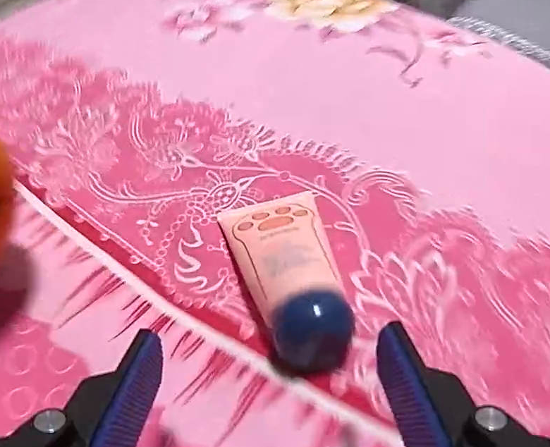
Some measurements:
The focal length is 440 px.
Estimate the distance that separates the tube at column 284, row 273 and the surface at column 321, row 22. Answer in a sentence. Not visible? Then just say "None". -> The tube at column 284, row 273 and the surface at column 321, row 22 sit about 11.8in from each other.
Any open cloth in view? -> yes
